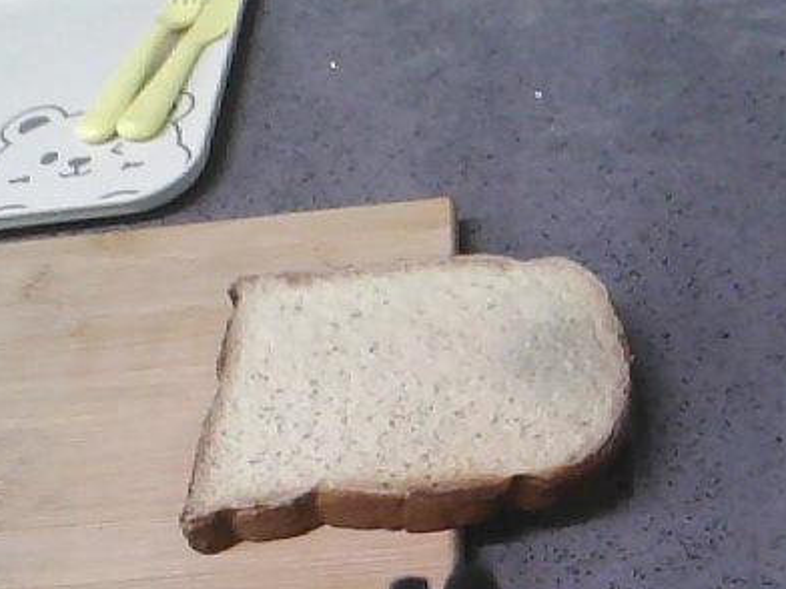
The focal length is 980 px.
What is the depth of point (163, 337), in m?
0.378
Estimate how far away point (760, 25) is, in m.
0.497
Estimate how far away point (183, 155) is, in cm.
48.4
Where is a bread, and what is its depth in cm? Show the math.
Location: (432, 395)
Edges: (207, 416), (628, 376)
Size in pixels = √((628 − 207)² + (416 − 376)²) = 423 px
Physical size ≈ 13.6 cm
Depth = focal length × physical size ÷ size in pixels = 980 × 13.6 ÷ 423 = 31.5 cm
